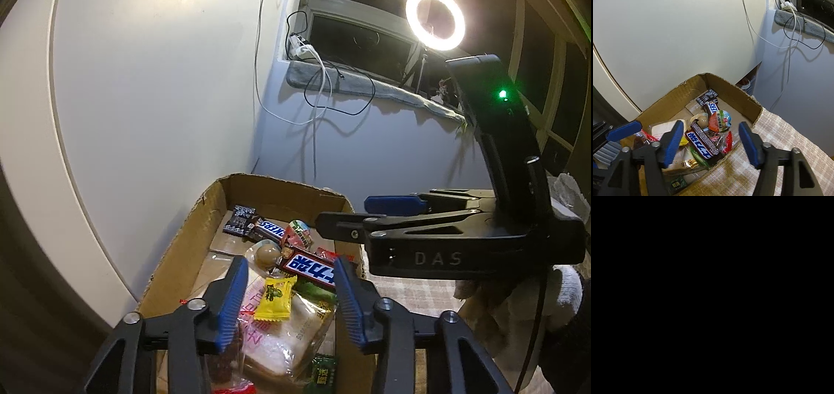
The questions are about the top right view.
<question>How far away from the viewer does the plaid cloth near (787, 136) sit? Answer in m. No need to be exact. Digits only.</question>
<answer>0.19</answer>
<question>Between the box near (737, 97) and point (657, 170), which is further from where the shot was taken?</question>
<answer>box near (737, 97)</answer>
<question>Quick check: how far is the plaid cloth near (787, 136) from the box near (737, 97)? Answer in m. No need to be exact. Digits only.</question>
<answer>0.15</answer>
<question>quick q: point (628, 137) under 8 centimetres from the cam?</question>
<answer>no</answer>
